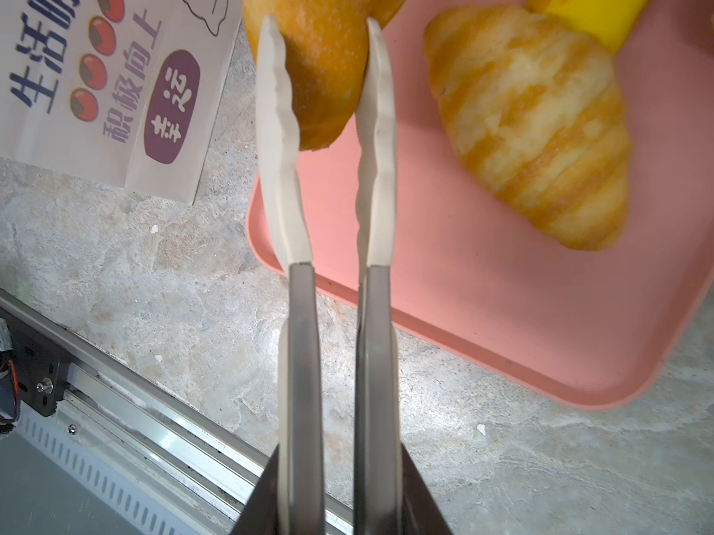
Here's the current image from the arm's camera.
which nearer the surface at (x=12, y=230) or the surface at (x=444, y=196): The surface at (x=444, y=196).
the surface at (x=637, y=22) range from camera: 0.179 m.
point-to-point distance the surface at (x=619, y=207)–the surface at (x=444, y=196): 0.086 m.
Euclidean the surface at (x=637, y=22)–the surface at (x=455, y=332): 0.184 m.
shallower of the surface at (x=589, y=220) and the surface at (x=455, y=332): The surface at (x=589, y=220).
the surface at (x=619, y=207) camera depth: 0.150 m.
